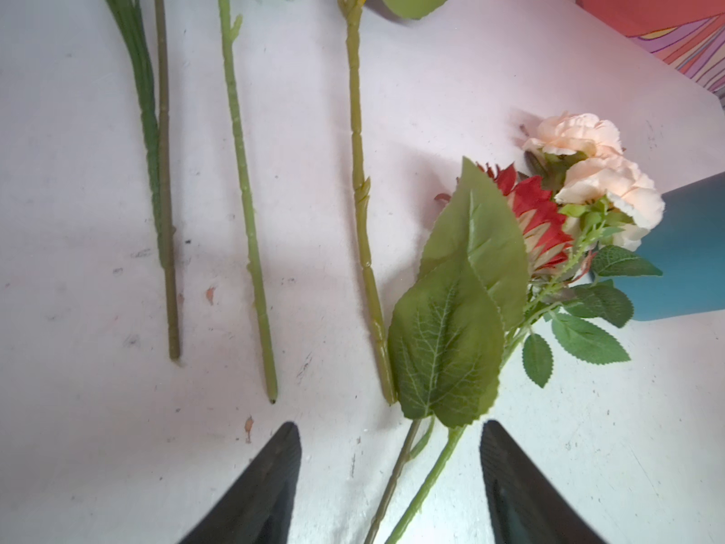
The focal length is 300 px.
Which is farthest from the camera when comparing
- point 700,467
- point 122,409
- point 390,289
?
point 700,467

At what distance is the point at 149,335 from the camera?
149mm

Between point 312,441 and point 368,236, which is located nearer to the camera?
point 312,441

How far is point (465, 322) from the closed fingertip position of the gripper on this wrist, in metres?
0.083

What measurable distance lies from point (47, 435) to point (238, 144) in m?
0.144

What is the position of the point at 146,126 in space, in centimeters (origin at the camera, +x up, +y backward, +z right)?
(6.6, -15.7, -10.3)

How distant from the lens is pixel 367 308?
0.186 metres

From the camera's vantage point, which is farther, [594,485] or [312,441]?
[594,485]

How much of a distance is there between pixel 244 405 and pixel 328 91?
18.9 centimetres

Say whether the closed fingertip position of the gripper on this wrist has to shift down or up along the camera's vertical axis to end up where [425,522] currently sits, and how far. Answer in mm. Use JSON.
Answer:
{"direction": "down", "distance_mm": 80}

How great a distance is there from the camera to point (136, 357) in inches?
5.74

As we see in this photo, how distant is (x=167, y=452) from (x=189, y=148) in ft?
0.457

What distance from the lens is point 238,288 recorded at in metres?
0.165

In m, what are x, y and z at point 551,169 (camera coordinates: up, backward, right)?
(0.083, -0.246, 0.163)

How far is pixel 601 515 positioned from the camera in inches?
8.09

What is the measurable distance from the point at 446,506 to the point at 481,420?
0.050m

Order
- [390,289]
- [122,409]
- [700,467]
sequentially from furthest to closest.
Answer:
[700,467], [390,289], [122,409]

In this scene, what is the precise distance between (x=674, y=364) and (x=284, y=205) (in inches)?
15.27

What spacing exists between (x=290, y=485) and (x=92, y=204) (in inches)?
5.90

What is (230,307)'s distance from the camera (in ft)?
0.532

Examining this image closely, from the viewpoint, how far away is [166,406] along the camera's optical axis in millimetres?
145

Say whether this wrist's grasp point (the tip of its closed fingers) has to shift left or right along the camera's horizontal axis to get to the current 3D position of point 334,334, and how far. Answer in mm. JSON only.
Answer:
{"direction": "left", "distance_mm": 24}

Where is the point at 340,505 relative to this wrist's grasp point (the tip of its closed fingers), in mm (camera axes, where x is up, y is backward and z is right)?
(-61, -62, -19)

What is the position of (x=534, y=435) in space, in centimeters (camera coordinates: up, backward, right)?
(-10.7, -20.3, 12.1)

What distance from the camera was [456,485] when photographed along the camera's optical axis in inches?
7.02

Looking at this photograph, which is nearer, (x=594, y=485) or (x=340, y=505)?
(x=340, y=505)

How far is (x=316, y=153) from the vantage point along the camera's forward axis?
198 millimetres
